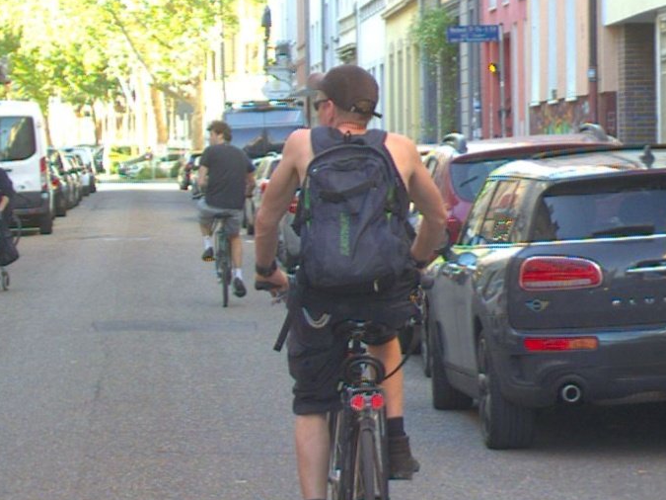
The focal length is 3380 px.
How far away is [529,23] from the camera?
5176 centimetres

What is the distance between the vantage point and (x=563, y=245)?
16610mm

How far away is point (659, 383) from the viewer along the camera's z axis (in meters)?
16.5

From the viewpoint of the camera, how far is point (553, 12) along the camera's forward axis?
50787mm
